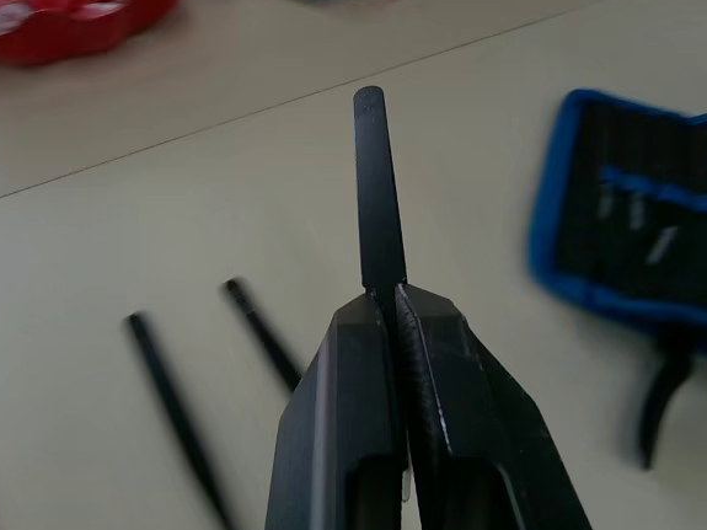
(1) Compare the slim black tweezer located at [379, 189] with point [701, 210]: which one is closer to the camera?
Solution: The slim black tweezer located at [379, 189]
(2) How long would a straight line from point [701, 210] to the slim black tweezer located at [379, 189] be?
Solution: Approximately 19 cm
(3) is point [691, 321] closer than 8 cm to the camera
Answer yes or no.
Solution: No
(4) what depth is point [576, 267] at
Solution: Approximately 20 cm
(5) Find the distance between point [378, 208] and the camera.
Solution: Approximately 11 cm
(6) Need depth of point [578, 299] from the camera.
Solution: Approximately 19 cm
